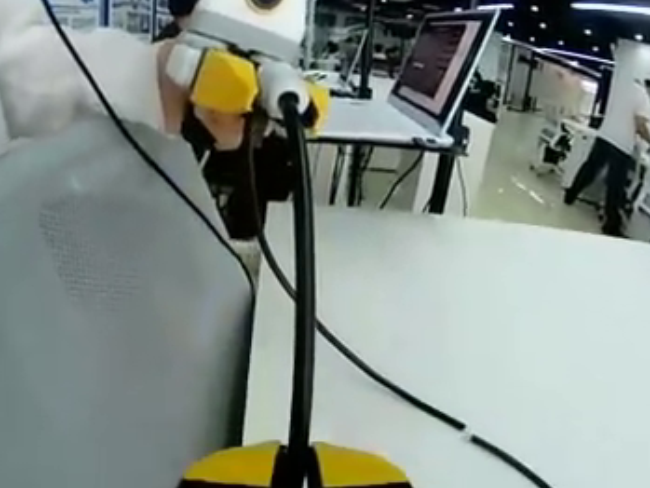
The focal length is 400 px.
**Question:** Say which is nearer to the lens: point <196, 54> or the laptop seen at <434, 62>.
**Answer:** point <196, 54>

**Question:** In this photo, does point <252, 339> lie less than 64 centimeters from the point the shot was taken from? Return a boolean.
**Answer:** true

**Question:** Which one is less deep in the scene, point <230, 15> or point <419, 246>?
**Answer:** point <230, 15>

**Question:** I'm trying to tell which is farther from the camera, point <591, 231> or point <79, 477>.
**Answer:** point <591, 231>

